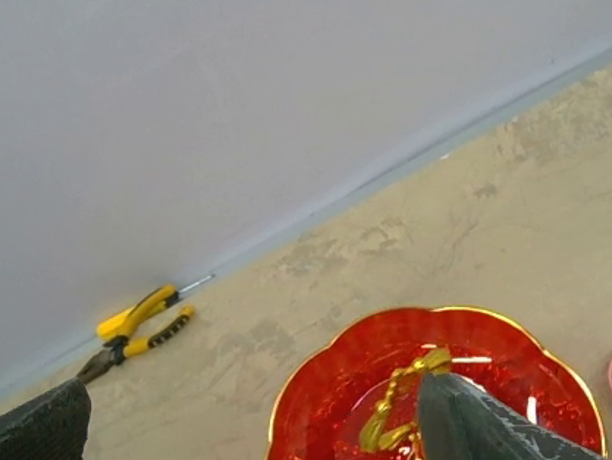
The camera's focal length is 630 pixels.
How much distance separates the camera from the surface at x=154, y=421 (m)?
0.605m
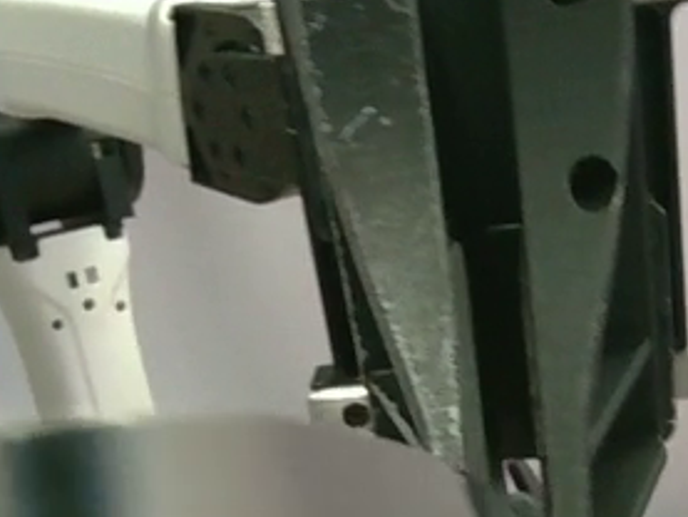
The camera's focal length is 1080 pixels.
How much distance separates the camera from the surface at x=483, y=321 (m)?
0.175m
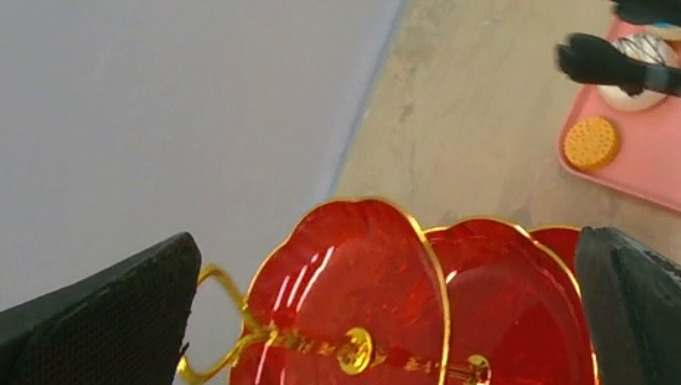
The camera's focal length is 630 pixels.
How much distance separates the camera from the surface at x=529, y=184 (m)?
0.562m
